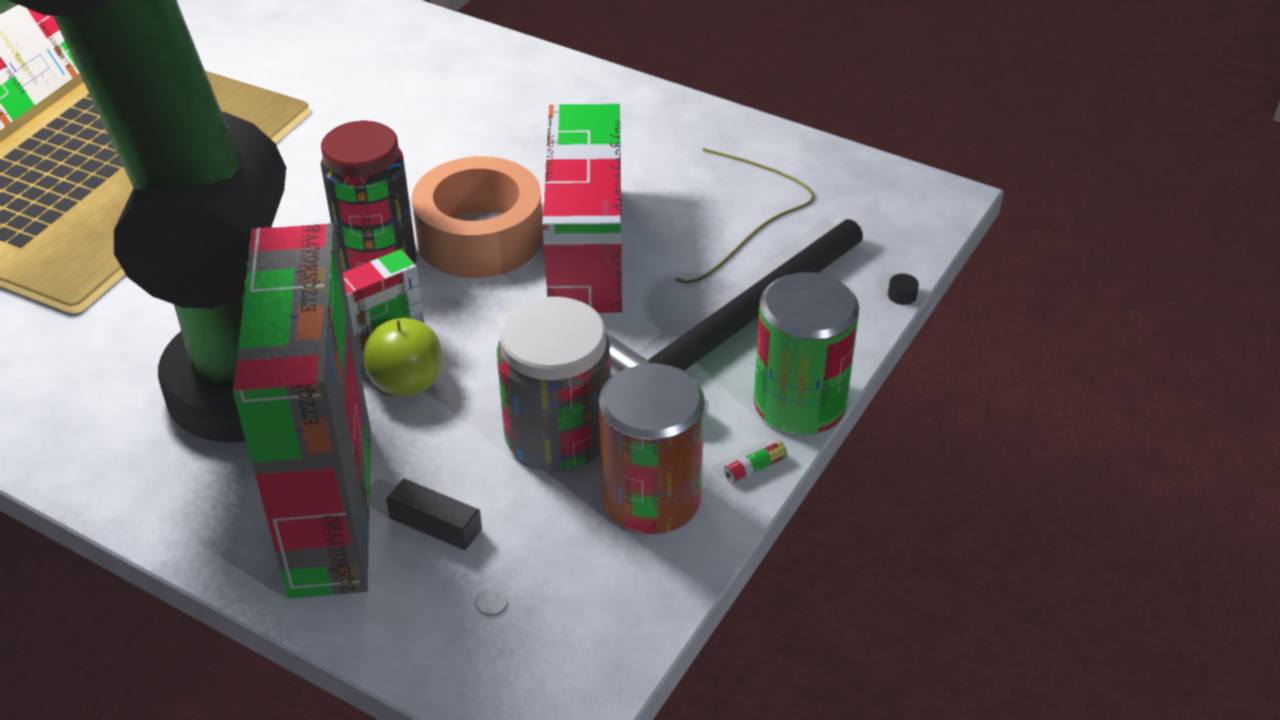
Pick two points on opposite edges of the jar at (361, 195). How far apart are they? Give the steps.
Actual size ≈ 6.6 cm
Edges: (327, 200), (407, 189)
Size in the image = √((407 - 327)² + (200 - 189)²) = 81 px
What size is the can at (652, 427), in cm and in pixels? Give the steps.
Actual size ≈ 12.5 cm
Edges: (652, 364), (652, 534)
Size in the image = 534 - 364 = 170 px
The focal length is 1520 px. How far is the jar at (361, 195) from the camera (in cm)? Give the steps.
Distance from the camera = focal length × actual size / size in the image = 1520 × 6.6 / 81 = 123.9 cm
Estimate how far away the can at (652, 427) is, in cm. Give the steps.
Distance from the camera = focal length × actual size / size in the image = 1520 × 12.5 / 170 = 111.8 cm
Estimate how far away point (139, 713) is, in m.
1.99
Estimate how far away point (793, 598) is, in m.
2.12
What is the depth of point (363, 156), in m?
1.23
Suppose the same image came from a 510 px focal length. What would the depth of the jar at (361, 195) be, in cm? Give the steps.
Distance from the camera = focal length × actual size / size in the image = 510 × 6.6 / 81 = 41.6 cm
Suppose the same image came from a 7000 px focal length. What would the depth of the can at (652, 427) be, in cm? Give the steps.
Distance from the camera = focal length × actual size / size in the image = 7000 × 12.5 / 170 = 514.7 cm
